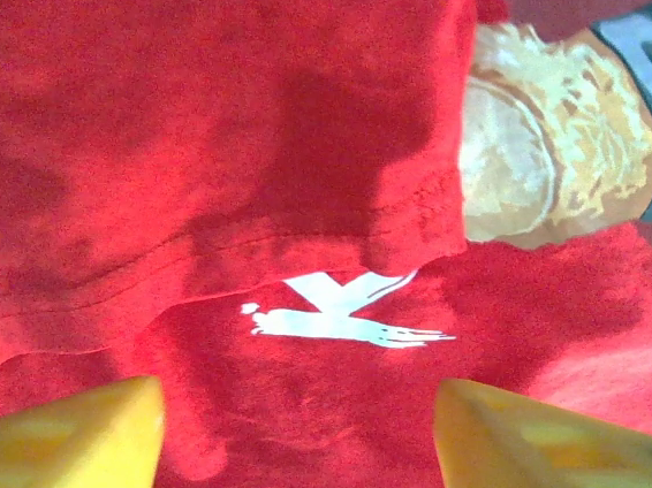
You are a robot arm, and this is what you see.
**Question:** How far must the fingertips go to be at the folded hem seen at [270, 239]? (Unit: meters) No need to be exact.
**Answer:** 0.05 m

